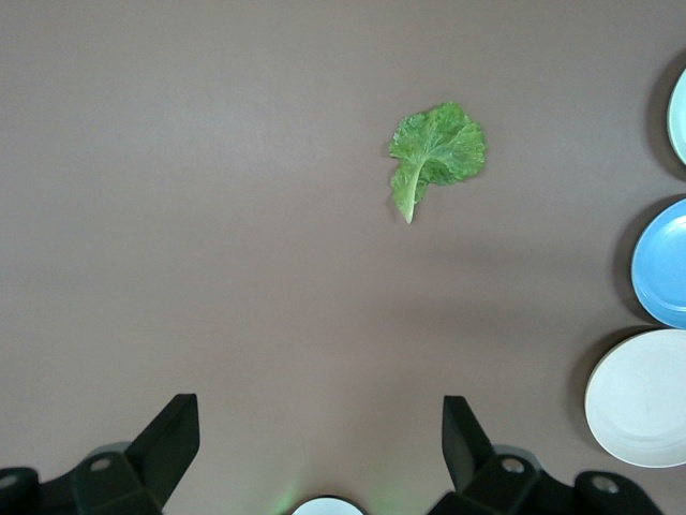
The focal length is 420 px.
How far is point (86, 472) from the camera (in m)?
0.102
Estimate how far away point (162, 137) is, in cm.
61.1
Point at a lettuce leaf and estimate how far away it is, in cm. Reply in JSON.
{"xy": [440, 145], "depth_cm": 57.9}
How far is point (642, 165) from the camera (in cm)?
58.3
